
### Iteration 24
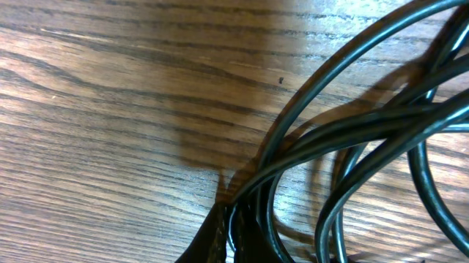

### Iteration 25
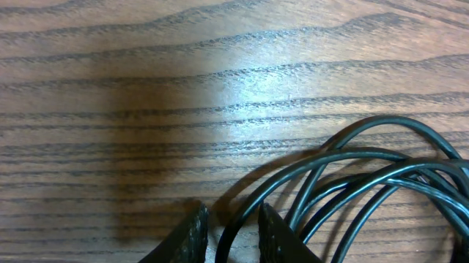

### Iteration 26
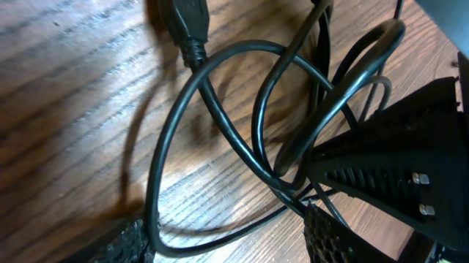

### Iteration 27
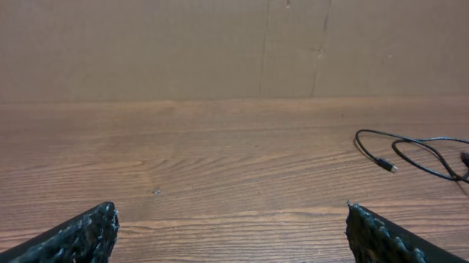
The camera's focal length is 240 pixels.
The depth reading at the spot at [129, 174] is 36.1 centimeters.
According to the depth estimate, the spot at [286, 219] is 29.7 centimeters from the camera.
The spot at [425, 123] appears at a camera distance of 53.7 centimeters.
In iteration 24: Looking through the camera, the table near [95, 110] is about 8.1 centimeters away.
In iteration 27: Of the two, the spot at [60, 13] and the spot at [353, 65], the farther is the spot at [353, 65].
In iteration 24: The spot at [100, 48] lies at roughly 7.2 centimeters from the camera.
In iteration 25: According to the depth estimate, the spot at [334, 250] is 11.1 centimeters from the camera.
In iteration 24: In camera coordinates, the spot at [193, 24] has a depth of 6.7 centimeters.
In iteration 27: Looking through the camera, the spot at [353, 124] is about 52.0 centimeters away.
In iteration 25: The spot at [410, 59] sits 10.8 centimeters from the camera.
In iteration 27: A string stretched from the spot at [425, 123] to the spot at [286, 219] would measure 46.1 centimeters.
